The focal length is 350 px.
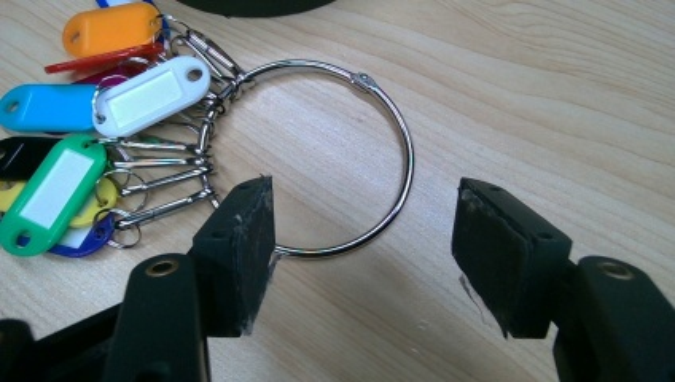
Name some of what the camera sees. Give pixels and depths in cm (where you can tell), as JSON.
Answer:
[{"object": "ring", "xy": [403, 136]}, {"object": "tags", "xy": [142, 91], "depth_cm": 13.4}]

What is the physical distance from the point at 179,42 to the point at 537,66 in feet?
0.557

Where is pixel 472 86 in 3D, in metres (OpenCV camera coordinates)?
(0.063, -0.048, 0.160)

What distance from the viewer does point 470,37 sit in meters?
0.169

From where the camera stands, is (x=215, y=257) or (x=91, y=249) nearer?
(x=215, y=257)

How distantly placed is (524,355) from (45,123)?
206 millimetres

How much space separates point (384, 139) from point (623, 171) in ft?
0.347

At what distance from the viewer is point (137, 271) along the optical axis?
0.210ft

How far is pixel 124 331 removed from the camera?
0.052m

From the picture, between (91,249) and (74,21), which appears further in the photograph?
(74,21)

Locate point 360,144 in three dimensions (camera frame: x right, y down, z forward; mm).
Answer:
(10, -20, 149)

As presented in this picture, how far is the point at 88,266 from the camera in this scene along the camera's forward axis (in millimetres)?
129

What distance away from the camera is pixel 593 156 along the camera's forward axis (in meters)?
0.152

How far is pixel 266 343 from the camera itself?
123mm

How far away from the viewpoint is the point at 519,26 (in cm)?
17.2

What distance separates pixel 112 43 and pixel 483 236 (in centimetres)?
16.5

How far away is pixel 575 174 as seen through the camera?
0.149 metres

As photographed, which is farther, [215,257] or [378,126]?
[378,126]
